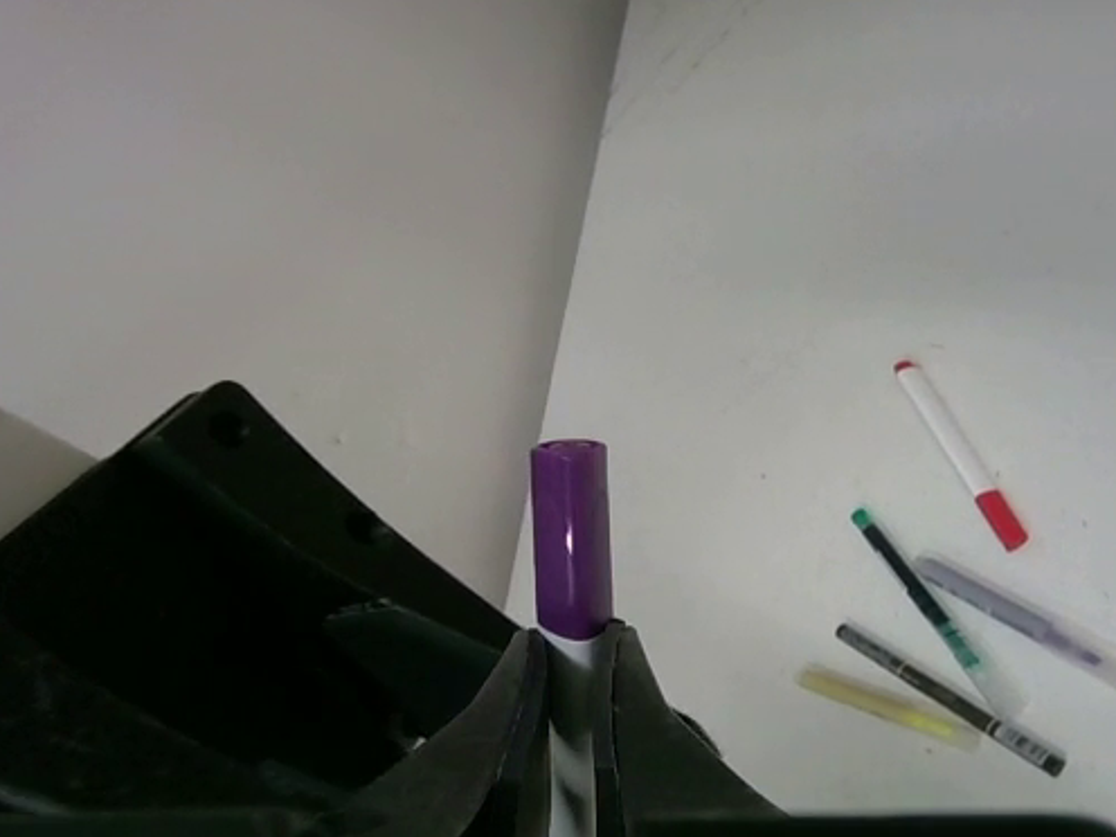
- Could a parallel gripper set to 30 mm close around the purple cap?
(A) Yes (B) No
- (A)
- Distance, the pale yellow stick at 817,680 to the purple cap at 568,469?
(A) 432 mm (B) 68 mm (C) 233 mm (D) 126 mm
- (A)
- Estimate the actual length of the purple cap.
(A) 61 mm (B) 29 mm
- (B)
- Can you tell me which is farther away, the pale yellow stick or the purple cap?
(A) the purple cap (B) the pale yellow stick
- (B)
